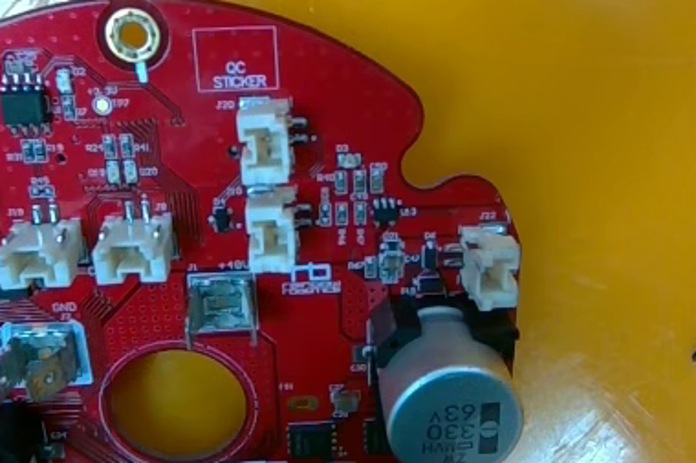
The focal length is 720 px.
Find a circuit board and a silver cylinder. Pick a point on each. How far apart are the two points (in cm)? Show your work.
Circuit board: pixel (72, 198), depth ≈ 8.7 cm
Silver cylinder: pixel (444, 401), depth ≈ 8.3 cm
Difference across the image ≈ 5.0 cm
Depth difference = 8.7 − 8.3 = 0.4 cm
Straight-line distance = √(difference across the image² + depth difference²) = √(5.0² + 0.4²) = 5.0 cm
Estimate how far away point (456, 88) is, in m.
0.099
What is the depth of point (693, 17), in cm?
9.9
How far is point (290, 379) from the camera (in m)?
0.097
